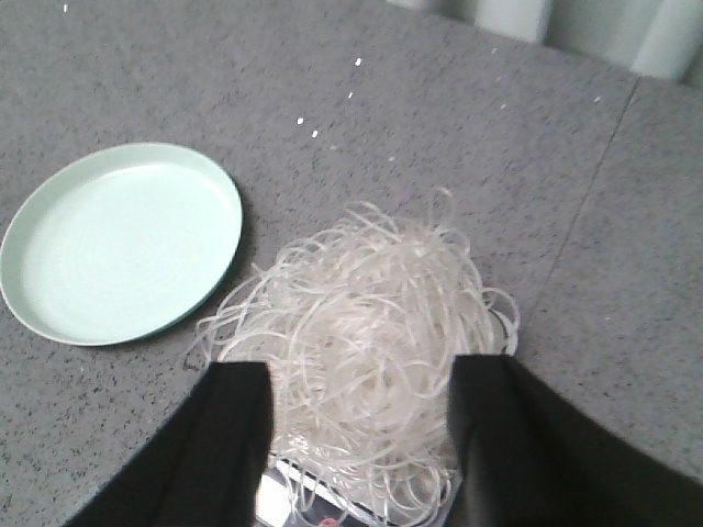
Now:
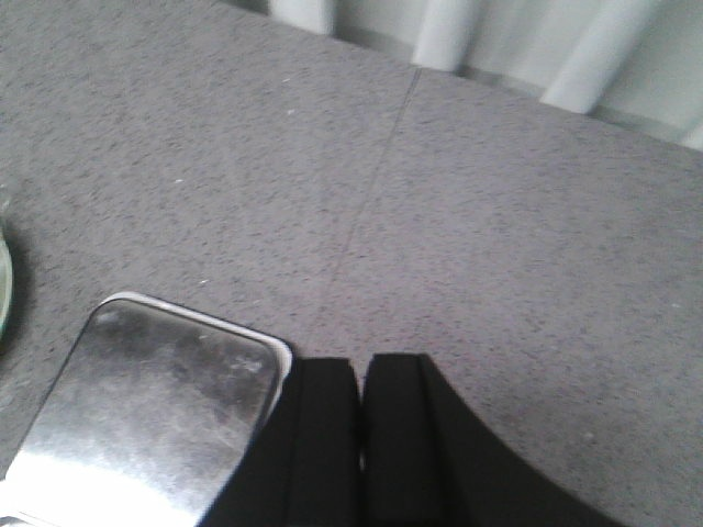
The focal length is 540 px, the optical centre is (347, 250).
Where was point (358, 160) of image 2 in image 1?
[573, 155]
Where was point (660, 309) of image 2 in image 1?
out of view
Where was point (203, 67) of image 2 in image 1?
[416, 65]
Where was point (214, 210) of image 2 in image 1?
[423, 188]
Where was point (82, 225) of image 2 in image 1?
[300, 190]
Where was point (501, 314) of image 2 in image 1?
out of view
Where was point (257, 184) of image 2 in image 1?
[466, 169]
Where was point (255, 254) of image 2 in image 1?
[464, 232]
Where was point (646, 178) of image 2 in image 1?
out of view
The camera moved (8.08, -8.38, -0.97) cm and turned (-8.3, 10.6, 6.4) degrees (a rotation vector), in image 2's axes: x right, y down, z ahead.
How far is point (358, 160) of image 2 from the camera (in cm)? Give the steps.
Match in image 1: (573, 155)
Lens distortion: small
Without the rotation = (573, 155) rotated by (8.3, -10.6, -6.4) degrees = (453, 60)
Disparity in y = 60 - 160 = -100 px
Pixels from centre = 60 - 250 = -190 px
Depth = (focal length * move down - pixels from centre * move ahead) / disparity = (540 * (-8.38) - (-190) * (-0.97)) / (-100) = (-4525.2 - 184.3) / (-100) = -4709.5 / (-100) = 47.1 cm
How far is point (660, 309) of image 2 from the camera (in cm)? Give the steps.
Match in image 1: out of view, so can't triangulate
Depth by eye ~ 43.8 cm
